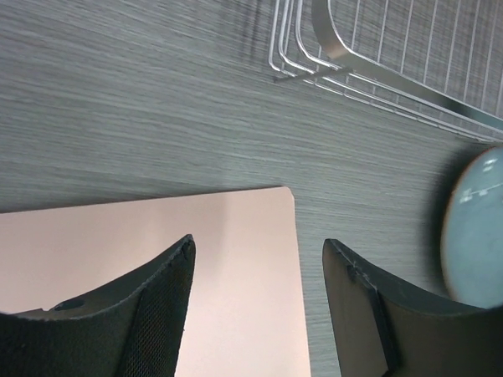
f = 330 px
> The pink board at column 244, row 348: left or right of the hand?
left
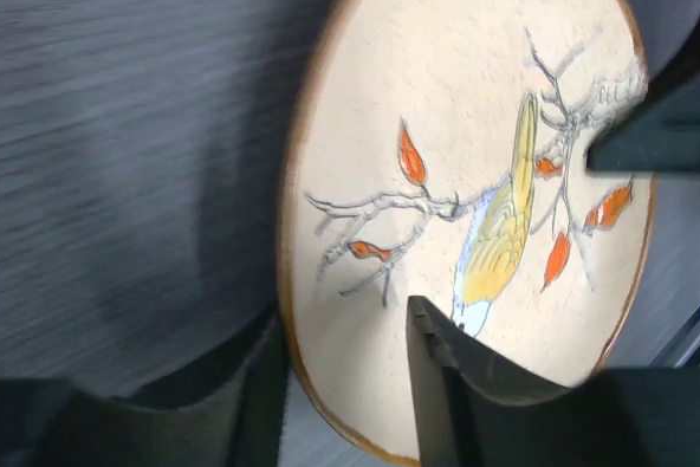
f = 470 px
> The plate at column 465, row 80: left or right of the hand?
right
